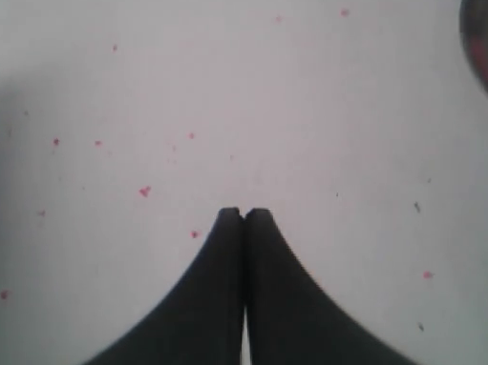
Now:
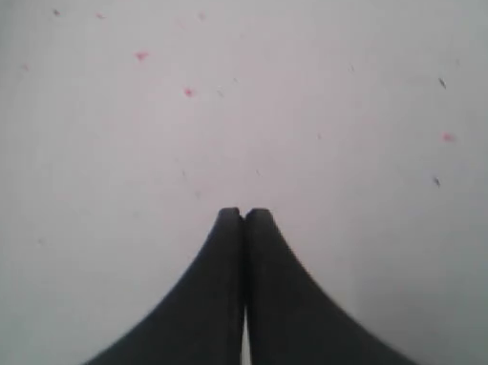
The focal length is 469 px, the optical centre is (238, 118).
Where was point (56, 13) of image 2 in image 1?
[55, 141]
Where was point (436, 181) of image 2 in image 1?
[417, 322]
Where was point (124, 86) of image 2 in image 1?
[131, 227]
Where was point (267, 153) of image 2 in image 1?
hidden
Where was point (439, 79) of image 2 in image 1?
[413, 203]
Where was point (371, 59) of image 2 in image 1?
[350, 181]
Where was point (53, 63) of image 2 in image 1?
[62, 203]
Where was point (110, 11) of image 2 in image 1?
[104, 135]
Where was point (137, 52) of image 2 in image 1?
[136, 185]
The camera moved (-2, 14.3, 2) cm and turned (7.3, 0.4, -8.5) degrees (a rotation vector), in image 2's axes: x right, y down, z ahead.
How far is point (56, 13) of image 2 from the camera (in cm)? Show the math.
Match in image 1: (55, 141)
Lens distortion: small
With the camera's turn undone = (55, 141) rotated by (-7.3, -0.4, 8.5) degrees = (43, 173)
Parallax in y = 173 - 13 = 160 px
Pixels from centre = 173 - 118 = 55 px
Depth = (focal length × move down - pixels from centre × move ahead) / parallax = (469 × 14.3 - 55 × 2) / 160 = (6706.7 - 110) / 160 = 6596.7 / 160 = 41.2 cm
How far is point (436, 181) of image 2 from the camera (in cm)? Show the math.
Match in image 1: (417, 322)
Lens distortion: small
With the camera's turn undone = (417, 322) rotated by (-7.3, -0.4, 8.5) degrees = (387, 423)
Parallax in y = 423 - 181 = 242 px
Pixels from centre = 423 - 118 = 305 px
Depth = (focal length × move down - pixels from centre × move ahead) / parallax = (469 × 14.3 - 305 × 2) / 242 = (6706.7 - 610) / 242 = 6096.7 / 242 = 25.2 cm
